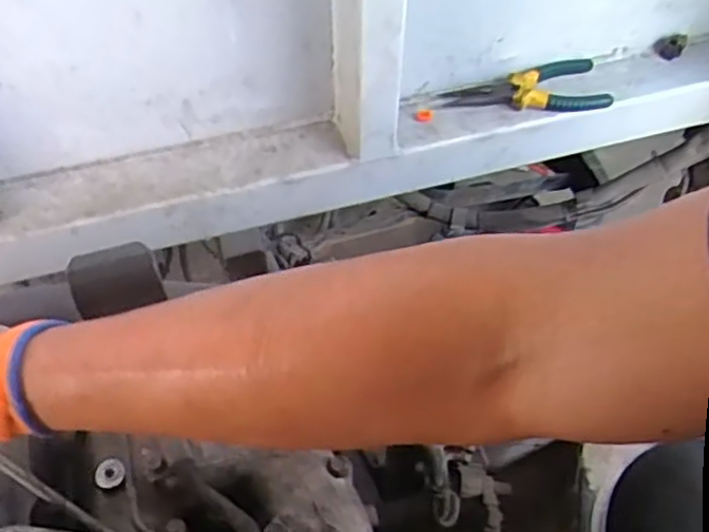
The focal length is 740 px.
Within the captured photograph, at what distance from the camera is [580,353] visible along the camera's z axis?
0.261 meters

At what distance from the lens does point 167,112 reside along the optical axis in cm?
75.5

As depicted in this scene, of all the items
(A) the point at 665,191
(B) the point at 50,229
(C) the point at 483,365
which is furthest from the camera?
(A) the point at 665,191

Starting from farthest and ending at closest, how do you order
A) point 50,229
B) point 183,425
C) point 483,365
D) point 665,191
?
point 665,191 → point 50,229 → point 183,425 → point 483,365

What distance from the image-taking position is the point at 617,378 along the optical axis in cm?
25.7

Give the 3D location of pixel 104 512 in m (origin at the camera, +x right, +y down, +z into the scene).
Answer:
(-0.192, 0.190, 0.574)

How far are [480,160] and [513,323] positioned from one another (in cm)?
59.6

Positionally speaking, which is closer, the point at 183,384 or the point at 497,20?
the point at 183,384

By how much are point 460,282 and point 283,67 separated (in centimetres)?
52.5

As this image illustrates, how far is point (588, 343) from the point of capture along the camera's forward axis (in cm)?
25.8

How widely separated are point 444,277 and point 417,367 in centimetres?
3.5

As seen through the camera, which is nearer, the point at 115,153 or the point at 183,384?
the point at 183,384

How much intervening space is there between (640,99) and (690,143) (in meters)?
0.194

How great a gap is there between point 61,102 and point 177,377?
0.495 m

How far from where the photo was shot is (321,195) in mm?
814

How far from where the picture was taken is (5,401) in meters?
0.315

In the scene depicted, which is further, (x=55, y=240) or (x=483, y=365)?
(x=55, y=240)

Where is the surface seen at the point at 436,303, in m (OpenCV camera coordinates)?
(0.030, 0.014, 0.273)

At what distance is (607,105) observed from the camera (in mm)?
828

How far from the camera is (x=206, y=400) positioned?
0.989ft

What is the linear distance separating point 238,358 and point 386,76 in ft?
1.499

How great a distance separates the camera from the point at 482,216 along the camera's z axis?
1.108 m

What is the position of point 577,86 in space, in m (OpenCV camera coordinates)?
(0.251, -0.202, 0.837)
